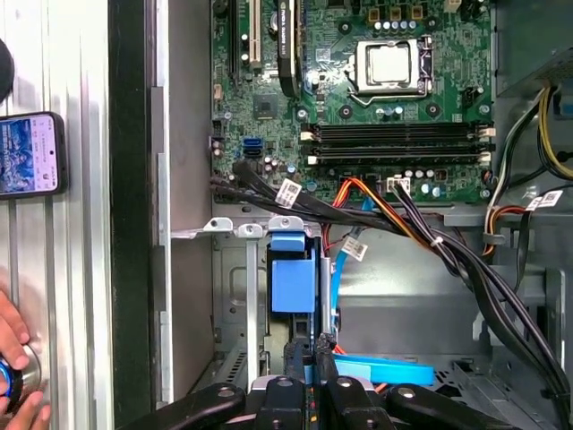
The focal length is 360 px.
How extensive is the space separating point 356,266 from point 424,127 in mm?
136

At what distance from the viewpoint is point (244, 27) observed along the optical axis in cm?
31.3

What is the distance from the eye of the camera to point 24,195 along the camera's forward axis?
34.1 centimetres

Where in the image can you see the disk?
(295, 285)

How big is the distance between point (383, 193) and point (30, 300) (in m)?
0.360

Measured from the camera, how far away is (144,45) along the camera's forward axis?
16.2 cm

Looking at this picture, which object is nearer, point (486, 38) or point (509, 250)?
point (509, 250)

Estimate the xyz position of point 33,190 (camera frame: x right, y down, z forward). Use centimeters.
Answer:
(-24.5, -2.8, 33.9)

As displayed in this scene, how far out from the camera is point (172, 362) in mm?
171

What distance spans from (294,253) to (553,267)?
175mm

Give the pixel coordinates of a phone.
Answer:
(31, 155)

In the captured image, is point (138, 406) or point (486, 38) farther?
point (486, 38)

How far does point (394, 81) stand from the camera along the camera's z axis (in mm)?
303

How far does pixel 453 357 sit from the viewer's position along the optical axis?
32.3 cm

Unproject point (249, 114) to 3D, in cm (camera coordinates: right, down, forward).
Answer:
(-3.3, -9.4, 31.6)

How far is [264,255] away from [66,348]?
0.291m

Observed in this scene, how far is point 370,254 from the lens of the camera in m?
0.328

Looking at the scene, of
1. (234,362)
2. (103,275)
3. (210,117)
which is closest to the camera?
(234,362)

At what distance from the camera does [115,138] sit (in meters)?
0.162
